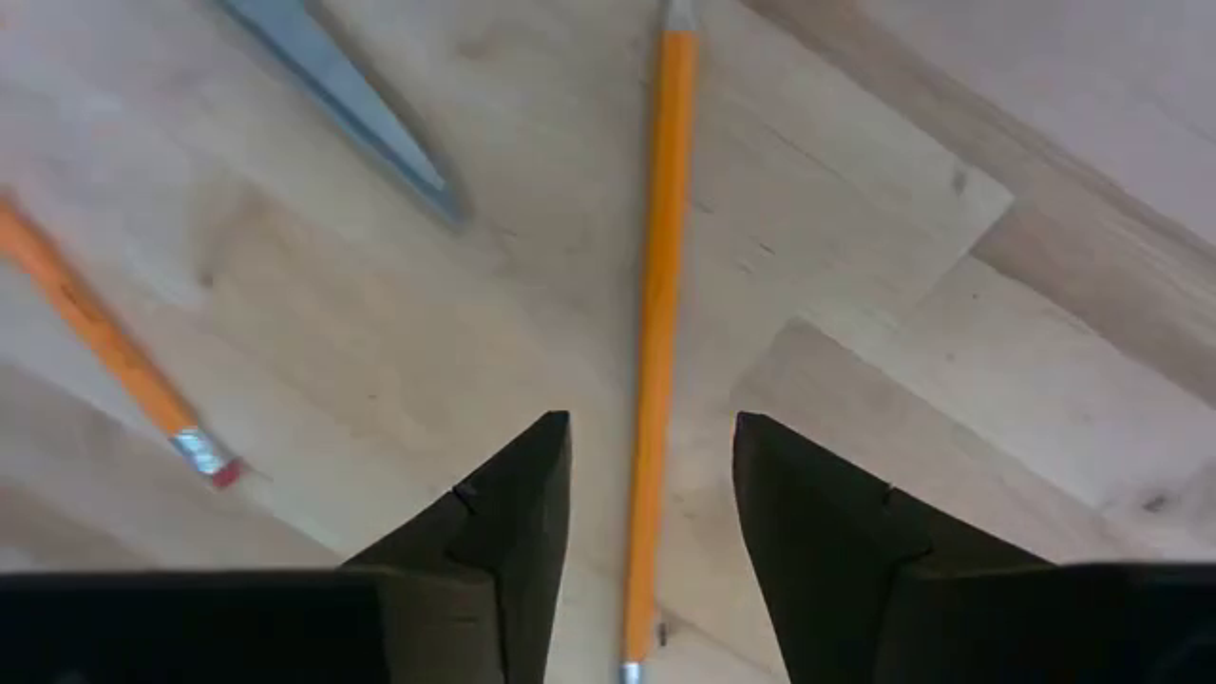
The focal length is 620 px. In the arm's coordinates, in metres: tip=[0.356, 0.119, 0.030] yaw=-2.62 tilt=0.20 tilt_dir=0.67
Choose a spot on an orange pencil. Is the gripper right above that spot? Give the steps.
Orange pencil: pixel (78, 293)
Spot straight below the gripper: (682, 360)
Gap right in the image ≈ -0.158 m
Gap up in the image ≈ 0.008 m
Image right, in the arm's axes = (cos(yaw), sin(yaw)) = (cos(-2.62), sin(-2.62)) = (-0.867, -0.498)
Image up, in the arm's axes = (-sin(yaw), cos(yaw)) = (0.498, -0.867)
Move = gap right × image right + gap up × image up = -0.158 × (-0.867, -0.498) + 0.008 × (0.498, -0.867) = (0.141, 0.072) m
New position = tip + move = (0.356, 0.119) + (0.141, 0.072) = (0.497, 0.191) m
Distance to move = √(0.141² + 0.072²) = 0.158 m
Lined up (within 0.02 m)? 0.158 ≥ 0.02, so no
